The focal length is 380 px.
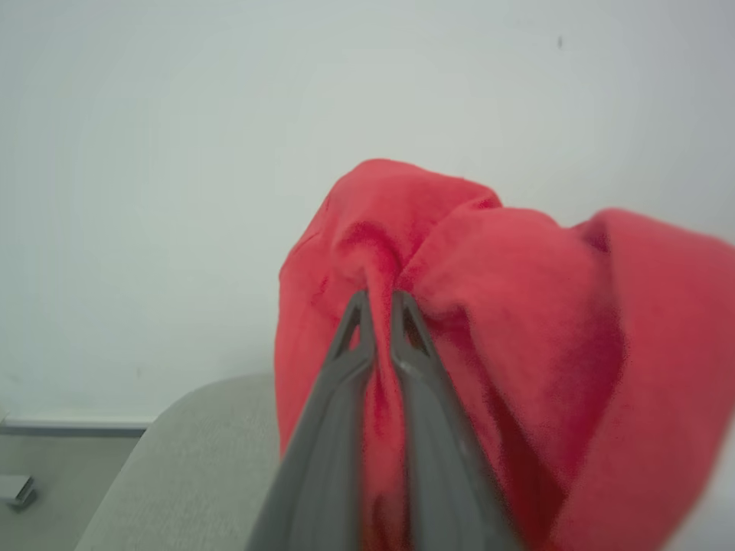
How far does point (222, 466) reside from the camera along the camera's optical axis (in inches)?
12.38

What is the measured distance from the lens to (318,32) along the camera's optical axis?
32.2 centimetres

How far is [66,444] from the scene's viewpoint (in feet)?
2.442

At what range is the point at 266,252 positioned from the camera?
44.7 cm

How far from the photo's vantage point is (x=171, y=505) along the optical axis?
0.291 m

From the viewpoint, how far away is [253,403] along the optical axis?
0.379 metres

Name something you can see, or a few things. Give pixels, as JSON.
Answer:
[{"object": "red-and-white garment", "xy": [527, 322]}]

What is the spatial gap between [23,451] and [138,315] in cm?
53.7

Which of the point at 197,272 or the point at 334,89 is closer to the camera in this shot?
the point at 334,89

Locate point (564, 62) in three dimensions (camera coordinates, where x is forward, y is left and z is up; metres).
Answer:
(0.314, -0.170, 0.185)

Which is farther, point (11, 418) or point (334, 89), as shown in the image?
point (11, 418)

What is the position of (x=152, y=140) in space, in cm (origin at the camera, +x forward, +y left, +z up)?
(38.8, 22.8, 14.4)

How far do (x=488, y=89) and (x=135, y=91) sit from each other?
0.344 m

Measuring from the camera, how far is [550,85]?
12.80 inches

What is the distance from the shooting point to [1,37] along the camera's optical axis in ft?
1.133

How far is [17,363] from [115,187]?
1.457 feet

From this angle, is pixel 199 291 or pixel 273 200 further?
pixel 199 291

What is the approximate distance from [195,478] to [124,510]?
0.206 feet
